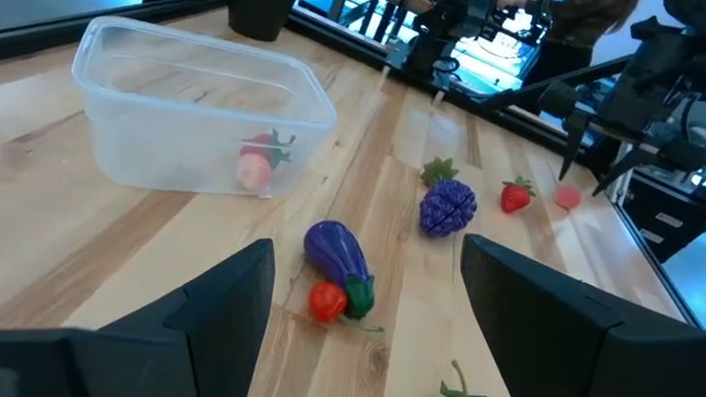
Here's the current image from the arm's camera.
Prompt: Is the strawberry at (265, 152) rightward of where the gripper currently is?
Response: no

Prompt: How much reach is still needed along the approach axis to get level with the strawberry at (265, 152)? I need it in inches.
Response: 6.9 in

